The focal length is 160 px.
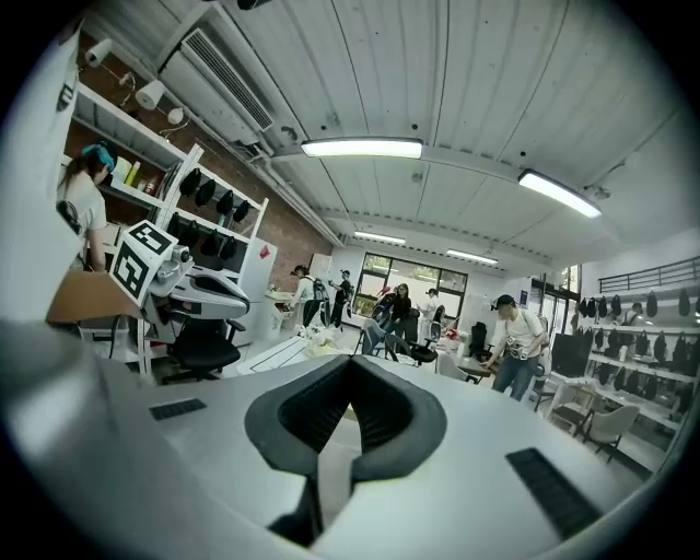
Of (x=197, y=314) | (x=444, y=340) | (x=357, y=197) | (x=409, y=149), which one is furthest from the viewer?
(x=444, y=340)

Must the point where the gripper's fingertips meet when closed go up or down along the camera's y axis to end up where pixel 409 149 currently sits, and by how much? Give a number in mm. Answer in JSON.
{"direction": "up", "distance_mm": 1180}

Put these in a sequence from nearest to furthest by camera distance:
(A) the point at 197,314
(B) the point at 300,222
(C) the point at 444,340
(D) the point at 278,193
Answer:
(A) the point at 197,314, (D) the point at 278,193, (B) the point at 300,222, (C) the point at 444,340

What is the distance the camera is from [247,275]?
195.2 centimetres

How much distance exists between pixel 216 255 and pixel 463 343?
10.051 ft

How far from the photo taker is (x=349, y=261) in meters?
5.33

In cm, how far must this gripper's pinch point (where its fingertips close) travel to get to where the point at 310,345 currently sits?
85.0

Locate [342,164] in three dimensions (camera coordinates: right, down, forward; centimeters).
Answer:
(-11.5, -164.3, 219.5)

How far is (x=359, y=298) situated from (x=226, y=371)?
4219 mm

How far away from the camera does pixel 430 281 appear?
4855 mm

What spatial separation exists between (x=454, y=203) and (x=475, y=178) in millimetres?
680

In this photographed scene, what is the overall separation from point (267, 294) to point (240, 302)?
2.74 metres

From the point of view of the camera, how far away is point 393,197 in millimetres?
2715

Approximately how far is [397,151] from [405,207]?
171.7 cm

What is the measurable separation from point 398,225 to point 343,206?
4.110 feet

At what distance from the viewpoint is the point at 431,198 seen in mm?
2391

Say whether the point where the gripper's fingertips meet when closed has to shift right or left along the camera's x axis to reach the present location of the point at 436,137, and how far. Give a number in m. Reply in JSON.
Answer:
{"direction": "right", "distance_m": 0.903}

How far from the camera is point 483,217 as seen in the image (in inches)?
90.64

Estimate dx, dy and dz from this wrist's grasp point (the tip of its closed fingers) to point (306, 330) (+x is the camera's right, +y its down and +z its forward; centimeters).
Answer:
(-25.1, 27.4, 82.3)

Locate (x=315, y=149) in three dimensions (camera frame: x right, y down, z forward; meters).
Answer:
(-0.370, -1.329, 1.484)

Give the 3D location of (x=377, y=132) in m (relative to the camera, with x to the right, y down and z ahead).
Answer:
(0.301, -1.577, 1.492)

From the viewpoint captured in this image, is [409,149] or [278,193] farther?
[278,193]

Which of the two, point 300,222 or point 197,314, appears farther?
point 300,222

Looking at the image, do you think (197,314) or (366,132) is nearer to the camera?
(197,314)

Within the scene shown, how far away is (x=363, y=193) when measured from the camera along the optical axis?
2.83m

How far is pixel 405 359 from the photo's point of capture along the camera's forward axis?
2.22 meters

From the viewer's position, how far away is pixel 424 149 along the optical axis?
57.06 inches
